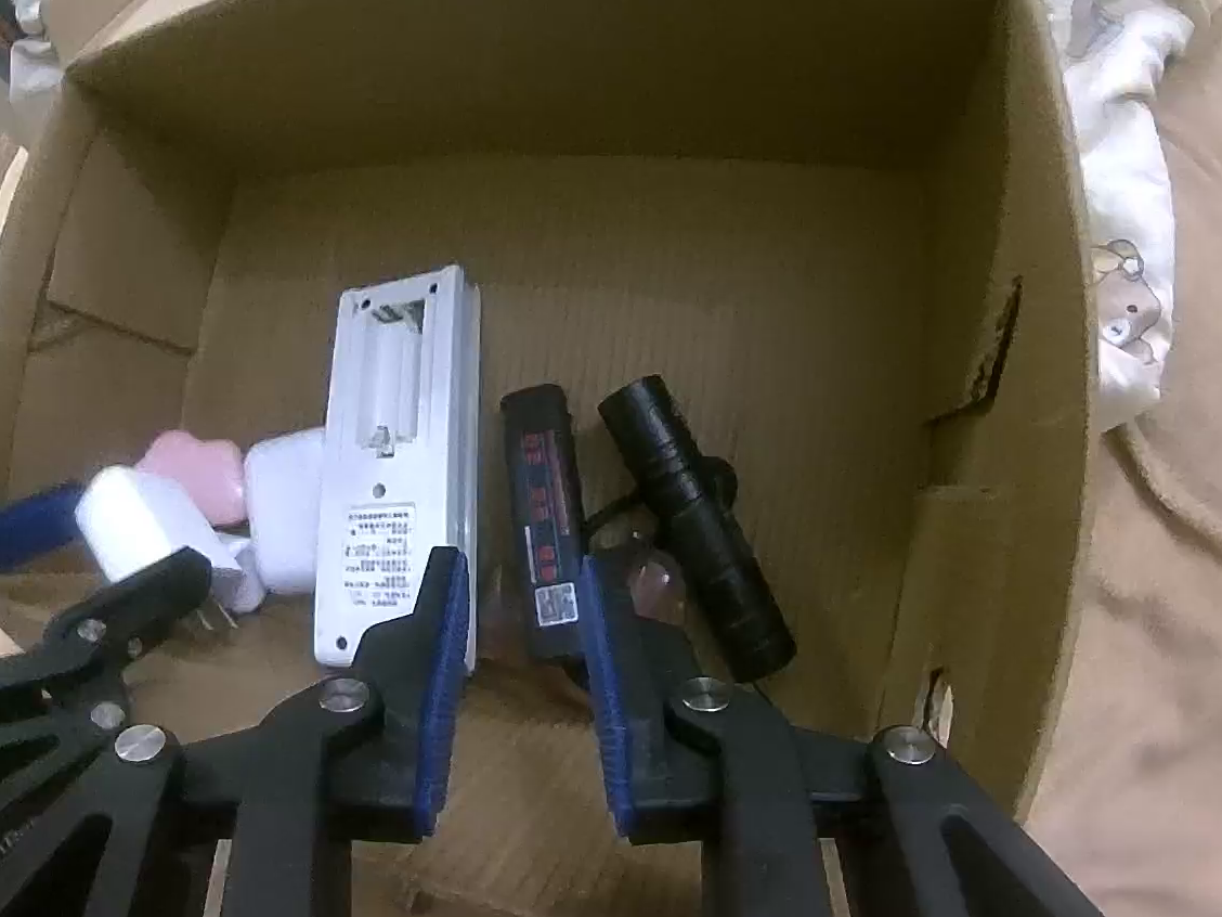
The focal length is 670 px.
the black flashlight at pixel x=687, y=505 real width - 2.0 cm
approx. length of the black battery at pixel x=541, y=505 - 8.1 cm
distance the white remote at pixel x=405, y=431 to the open cardboard box at pixel x=535, y=62 - 11.1 cm
estimated width of the black battery at pixel x=541, y=505 - 1.8 cm
distance from the black battery at pixel x=541, y=505 to the white charger at pixel x=135, y=517 - 11.7 cm
